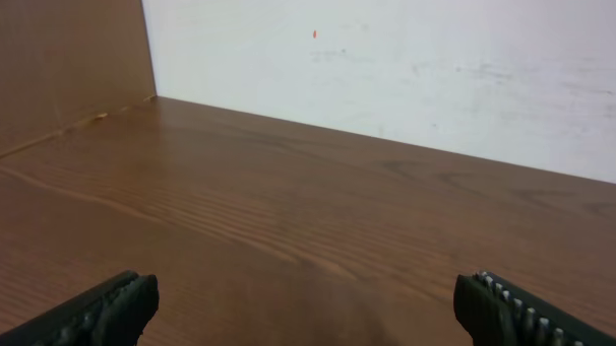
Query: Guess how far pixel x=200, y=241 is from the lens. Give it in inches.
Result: 13.9 in
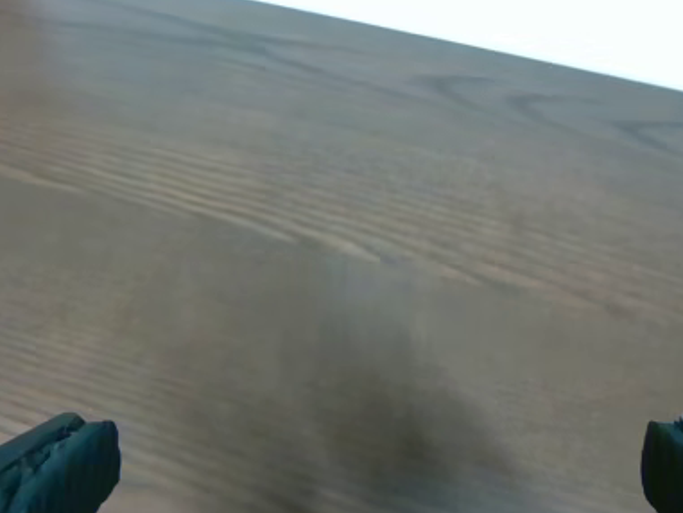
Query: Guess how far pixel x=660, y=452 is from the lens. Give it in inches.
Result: 3.6 in
